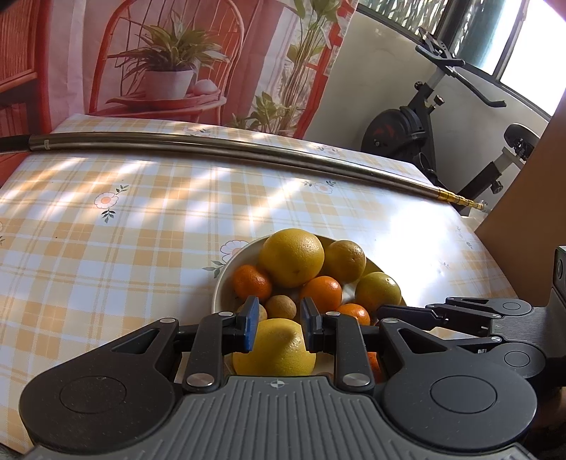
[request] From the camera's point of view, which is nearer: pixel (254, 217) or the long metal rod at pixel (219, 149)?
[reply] The closer one is pixel (254, 217).
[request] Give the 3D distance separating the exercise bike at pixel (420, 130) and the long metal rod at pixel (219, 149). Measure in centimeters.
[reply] Straight line: 108.9 centimetres.
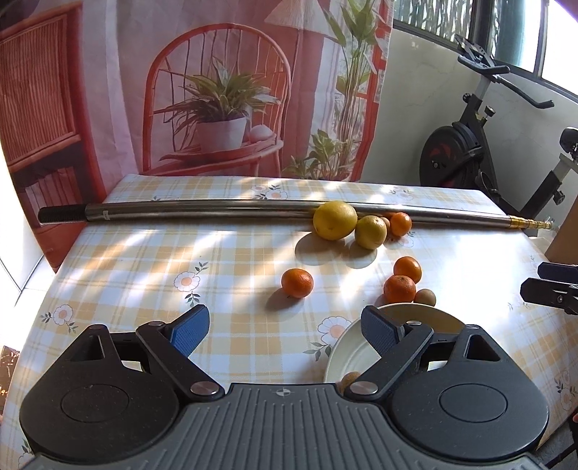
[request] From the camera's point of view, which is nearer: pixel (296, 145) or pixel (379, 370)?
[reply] The closer one is pixel (379, 370).
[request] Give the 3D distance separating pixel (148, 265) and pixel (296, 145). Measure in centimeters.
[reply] Straight line: 65.1 centimetres.
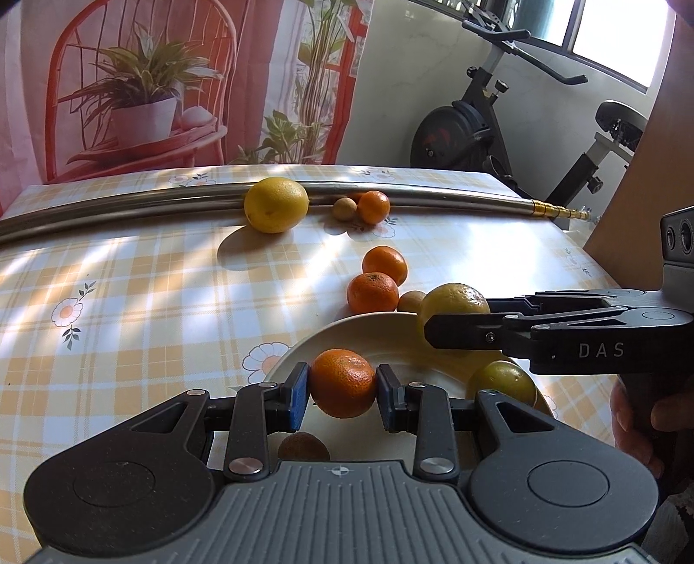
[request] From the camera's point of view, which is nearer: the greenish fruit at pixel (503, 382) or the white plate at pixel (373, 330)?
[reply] The closer one is the greenish fruit.
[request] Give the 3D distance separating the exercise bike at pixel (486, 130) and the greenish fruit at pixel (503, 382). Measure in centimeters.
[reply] Straight line: 112.9 centimetres.
